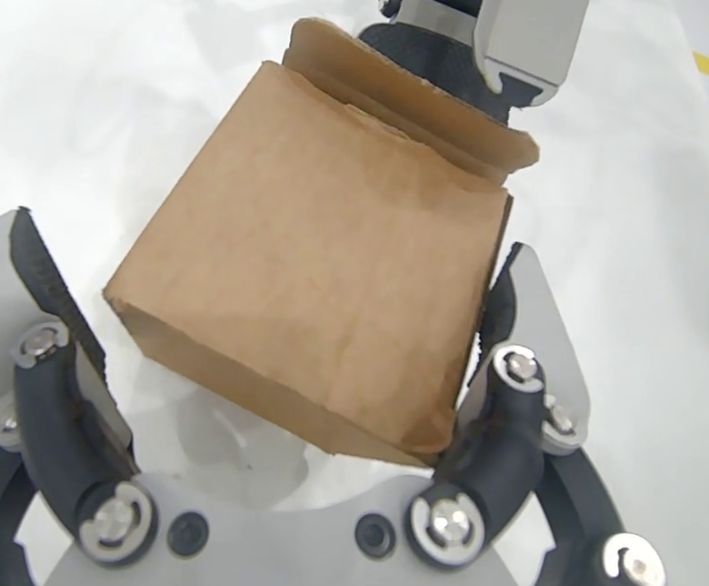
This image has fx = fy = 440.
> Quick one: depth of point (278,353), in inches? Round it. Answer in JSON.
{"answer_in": 4}
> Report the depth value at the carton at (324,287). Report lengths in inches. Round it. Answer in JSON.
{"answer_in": 4}
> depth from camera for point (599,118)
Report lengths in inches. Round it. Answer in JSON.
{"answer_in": 11}
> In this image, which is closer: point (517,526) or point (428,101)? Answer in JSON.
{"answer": "point (428,101)"}
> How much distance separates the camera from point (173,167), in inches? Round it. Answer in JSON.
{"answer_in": 7}
